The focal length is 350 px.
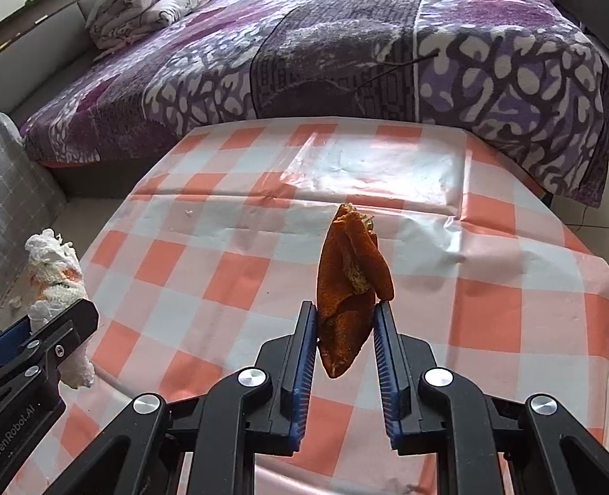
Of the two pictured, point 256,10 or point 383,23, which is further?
point 256,10

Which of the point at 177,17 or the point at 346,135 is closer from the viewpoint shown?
the point at 346,135

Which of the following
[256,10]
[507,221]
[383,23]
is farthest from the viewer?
[256,10]

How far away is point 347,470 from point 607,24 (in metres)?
1.563

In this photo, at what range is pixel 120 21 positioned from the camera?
4.122ft

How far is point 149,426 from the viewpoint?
0.061 meters

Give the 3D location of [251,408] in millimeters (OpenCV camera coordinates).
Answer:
(-13, 37, 74)

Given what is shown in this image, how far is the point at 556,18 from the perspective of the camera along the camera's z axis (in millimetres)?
353

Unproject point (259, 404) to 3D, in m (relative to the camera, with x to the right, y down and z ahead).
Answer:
(-0.011, 0.037, 0.076)

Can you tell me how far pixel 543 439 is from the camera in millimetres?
48

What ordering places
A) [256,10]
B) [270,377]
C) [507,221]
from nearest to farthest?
[270,377] < [507,221] < [256,10]

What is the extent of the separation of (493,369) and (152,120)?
72.1 cm

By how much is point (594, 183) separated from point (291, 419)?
0.526 meters

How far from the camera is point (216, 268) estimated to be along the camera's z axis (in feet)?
1.123

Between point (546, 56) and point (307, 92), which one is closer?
point (546, 56)

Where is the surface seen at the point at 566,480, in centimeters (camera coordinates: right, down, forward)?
(4.4, 4.3, 3.7)

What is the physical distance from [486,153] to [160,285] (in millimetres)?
397

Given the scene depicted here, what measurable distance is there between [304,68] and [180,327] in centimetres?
38.6

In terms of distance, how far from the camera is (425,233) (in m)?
0.284

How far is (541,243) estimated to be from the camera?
0.851 feet

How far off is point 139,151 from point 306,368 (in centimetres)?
78.8

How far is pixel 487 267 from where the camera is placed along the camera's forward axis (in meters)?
0.249

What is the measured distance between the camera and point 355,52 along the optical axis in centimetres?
42.5
